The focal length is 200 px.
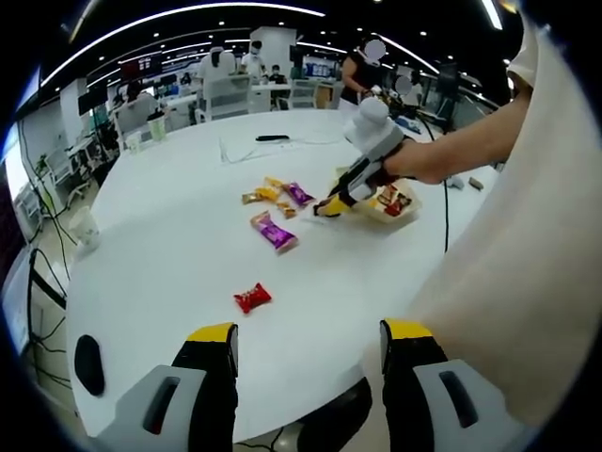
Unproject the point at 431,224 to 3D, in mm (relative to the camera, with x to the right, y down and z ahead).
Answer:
(297, -14, 405)

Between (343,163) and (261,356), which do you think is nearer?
(261,356)

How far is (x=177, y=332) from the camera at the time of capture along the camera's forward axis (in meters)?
0.201

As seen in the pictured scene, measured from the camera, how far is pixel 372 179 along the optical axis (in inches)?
10.75

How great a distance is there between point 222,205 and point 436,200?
22.24 inches

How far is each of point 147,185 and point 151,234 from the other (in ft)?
0.778

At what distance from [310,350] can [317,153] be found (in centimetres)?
54.4

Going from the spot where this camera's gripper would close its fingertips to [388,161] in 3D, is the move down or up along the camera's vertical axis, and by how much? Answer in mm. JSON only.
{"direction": "up", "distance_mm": 146}

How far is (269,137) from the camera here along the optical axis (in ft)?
2.093

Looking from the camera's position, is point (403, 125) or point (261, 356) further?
point (403, 125)

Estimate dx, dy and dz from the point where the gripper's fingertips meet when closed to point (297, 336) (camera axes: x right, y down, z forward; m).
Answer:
(-0.007, 0.081, 0.100)

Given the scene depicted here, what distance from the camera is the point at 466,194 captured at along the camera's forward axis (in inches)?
22.02

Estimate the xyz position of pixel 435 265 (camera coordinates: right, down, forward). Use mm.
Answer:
(250, 66, 320)

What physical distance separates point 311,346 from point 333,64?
19.186 ft

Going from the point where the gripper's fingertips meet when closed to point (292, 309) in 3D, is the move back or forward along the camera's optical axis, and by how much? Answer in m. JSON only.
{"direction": "forward", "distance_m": 0.126}

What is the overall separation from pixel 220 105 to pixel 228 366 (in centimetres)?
199.1

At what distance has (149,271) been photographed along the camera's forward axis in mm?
256

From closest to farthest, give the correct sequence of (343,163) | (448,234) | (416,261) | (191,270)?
(191,270) → (416,261) → (448,234) → (343,163)

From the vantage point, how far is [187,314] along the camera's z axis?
22.3 cm

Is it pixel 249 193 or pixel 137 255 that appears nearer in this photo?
pixel 137 255

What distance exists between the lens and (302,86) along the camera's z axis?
2423 millimetres

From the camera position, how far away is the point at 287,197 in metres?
0.416

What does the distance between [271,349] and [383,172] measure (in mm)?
278

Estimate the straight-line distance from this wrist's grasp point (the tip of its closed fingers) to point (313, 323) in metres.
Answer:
0.134

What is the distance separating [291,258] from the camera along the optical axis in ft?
1.017

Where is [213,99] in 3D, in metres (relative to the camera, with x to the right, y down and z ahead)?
(-0.823, -1.180, 1.379)

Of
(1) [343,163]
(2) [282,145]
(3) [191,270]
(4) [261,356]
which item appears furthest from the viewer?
(2) [282,145]
